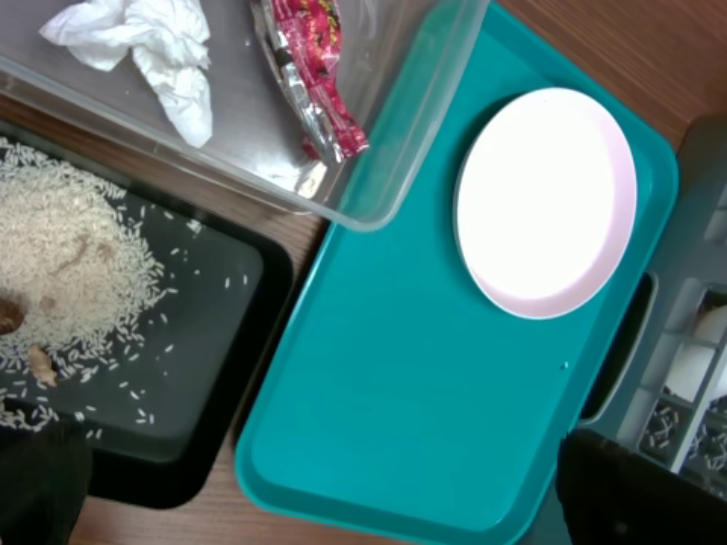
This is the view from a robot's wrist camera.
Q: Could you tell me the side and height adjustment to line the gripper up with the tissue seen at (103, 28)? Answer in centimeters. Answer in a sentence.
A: The move is 11.6 cm left and 7.5 cm up.
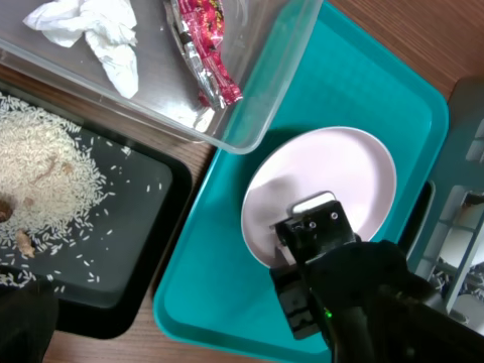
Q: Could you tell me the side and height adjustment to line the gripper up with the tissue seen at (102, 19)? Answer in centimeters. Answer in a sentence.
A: The move is 8.7 cm left and 7.5 cm up.
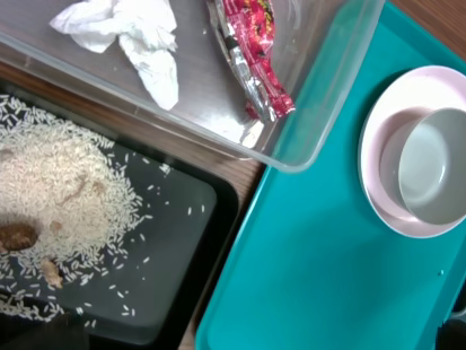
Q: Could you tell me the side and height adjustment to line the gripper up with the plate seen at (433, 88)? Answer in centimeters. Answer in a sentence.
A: The move is 18.6 cm right and 1.0 cm up.
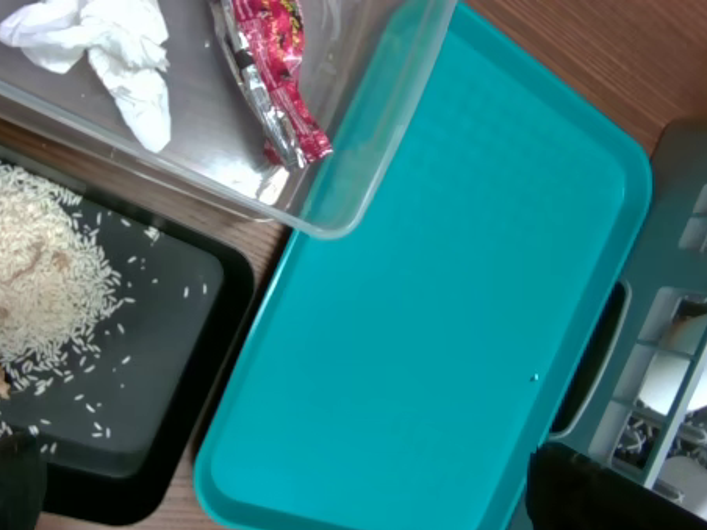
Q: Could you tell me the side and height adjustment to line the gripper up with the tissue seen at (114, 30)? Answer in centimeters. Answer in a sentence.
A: The move is 8.8 cm left and 7.5 cm up.
